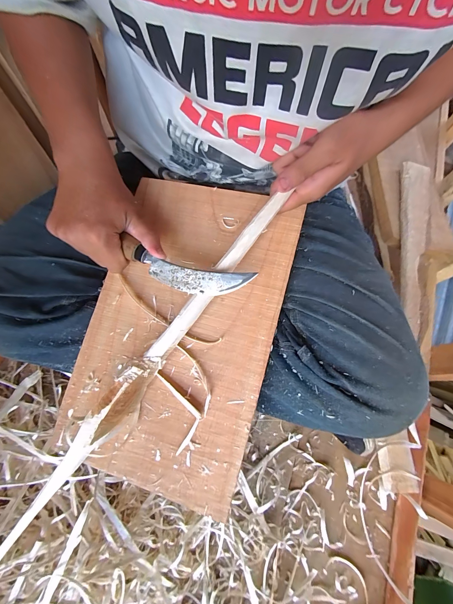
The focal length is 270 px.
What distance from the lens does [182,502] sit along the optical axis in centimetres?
25.8

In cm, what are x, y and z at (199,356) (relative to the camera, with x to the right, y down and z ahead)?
(-2.8, 5.7, 28.0)

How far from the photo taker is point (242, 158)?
289 millimetres

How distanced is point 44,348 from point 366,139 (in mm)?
394

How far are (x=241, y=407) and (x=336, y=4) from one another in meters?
0.314

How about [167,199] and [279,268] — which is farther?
[167,199]

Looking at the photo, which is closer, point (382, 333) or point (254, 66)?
point (254, 66)

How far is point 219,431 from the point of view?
10.35 inches

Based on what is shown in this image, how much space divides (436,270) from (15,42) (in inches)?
27.48

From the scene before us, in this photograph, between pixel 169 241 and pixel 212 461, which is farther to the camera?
pixel 169 241

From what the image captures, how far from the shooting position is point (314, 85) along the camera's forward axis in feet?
0.702

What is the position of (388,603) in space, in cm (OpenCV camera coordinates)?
(21.3, 39.6, 35.4)

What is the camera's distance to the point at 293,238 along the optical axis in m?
0.287

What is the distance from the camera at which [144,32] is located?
205mm

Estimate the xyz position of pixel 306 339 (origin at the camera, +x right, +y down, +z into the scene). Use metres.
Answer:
(0.083, 0.039, 0.273)

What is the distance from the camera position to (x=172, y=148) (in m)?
0.340

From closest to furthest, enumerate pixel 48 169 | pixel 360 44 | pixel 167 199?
1. pixel 360 44
2. pixel 167 199
3. pixel 48 169

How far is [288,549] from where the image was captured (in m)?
0.374

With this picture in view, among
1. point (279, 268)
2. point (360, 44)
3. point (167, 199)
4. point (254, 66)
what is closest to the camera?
point (360, 44)

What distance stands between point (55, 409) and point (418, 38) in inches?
22.37

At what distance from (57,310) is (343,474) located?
0.458m

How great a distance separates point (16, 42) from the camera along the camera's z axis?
252 mm

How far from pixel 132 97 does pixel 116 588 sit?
1.972 feet
